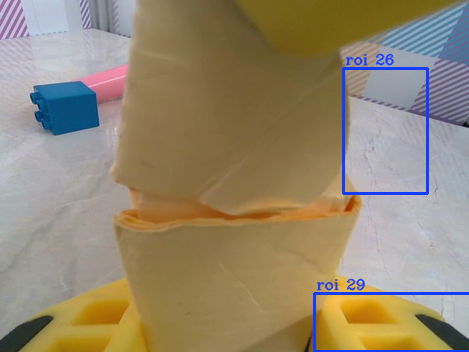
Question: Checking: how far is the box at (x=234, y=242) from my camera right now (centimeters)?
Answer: 4.9 cm

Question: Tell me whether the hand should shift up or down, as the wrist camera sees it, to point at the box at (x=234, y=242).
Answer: up

